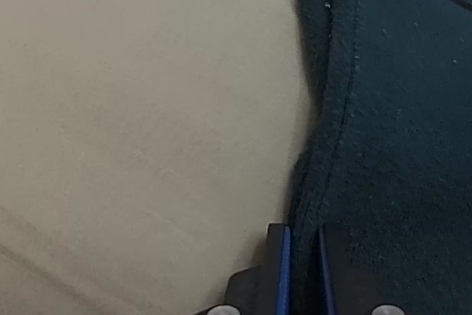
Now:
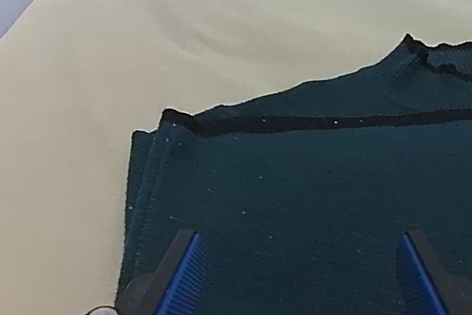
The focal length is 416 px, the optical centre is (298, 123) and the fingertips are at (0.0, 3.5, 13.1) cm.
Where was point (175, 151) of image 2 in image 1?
out of view
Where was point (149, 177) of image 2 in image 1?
out of view
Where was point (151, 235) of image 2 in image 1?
[366, 41]
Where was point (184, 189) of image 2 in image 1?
[387, 10]
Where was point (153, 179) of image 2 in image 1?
out of view
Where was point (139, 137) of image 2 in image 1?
out of view
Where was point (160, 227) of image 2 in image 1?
[374, 37]
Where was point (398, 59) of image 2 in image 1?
out of view
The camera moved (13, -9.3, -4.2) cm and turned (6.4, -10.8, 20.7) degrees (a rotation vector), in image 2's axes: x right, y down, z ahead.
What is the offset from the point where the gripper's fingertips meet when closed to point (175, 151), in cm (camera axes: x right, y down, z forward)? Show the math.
In image 1: out of view, so can't triangulate
Depth ≈ 26.8 cm
Right of the camera ≈ -8.2 cm
Down from the camera ≈ 1.8 cm
Offset = (right, down, depth) - fingertips = (-8.2, 1.8, 26.8) - (0.0, 3.5, 13.1) = (-8.2, -1.7, 13.7) cm
Would closing now pinch that exact spot? no
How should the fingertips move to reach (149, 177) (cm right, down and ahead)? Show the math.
In image 1: out of view, so can't triangulate
Depth ≈ 24.9 cm
Right of the camera ≈ -9.4 cm
Down from the camera ≈ 3.4 cm
Offset = (right, down, depth) - fingertips = (-9.4, 3.4, 24.9) - (0.0, 3.5, 13.1) = (-9.4, -0.1, 11.8) cm
Would closing now pinch that exact spot? no
